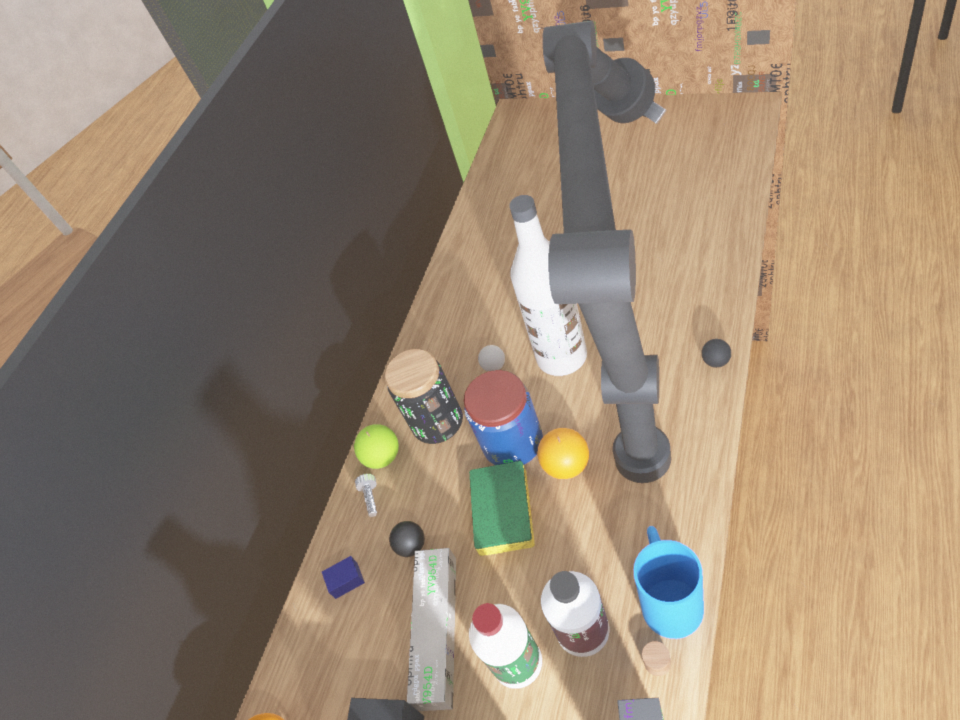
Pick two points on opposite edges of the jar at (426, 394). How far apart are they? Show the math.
Physical span ≈ 7.3 cm
Opposite edges: (399, 408), (448, 384)
Span in the image = √((448 - 399)² + (408 - 384)²) = 55 px
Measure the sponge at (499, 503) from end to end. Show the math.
Physical span ≈ 11.6 cm
Opposite edges: (495, 465), (505, 551)
Span in the image = √((505 - 495)² + (551 - 465)²) = 87 px
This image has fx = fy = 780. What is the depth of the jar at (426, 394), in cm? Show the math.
Distance = focal length · physical span / span in the image = 780 · 7.3 / 55 = 103.5 cm
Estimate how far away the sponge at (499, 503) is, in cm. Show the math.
Distance = focal length · physical span / span in the image = 780 · 11.6 / 87 = 104.0 cm
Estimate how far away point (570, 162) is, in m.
0.704
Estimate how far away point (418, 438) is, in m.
1.111
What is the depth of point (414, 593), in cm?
94.8
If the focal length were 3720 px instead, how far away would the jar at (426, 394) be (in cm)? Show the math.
Distance = focal length · physical span / span in the image = 3720 · 7.3 / 55 = 493.7 cm
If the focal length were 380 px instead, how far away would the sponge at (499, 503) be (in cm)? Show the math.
Distance = focal length · physical span / span in the image = 380 · 11.6 / 87 = 50.7 cm
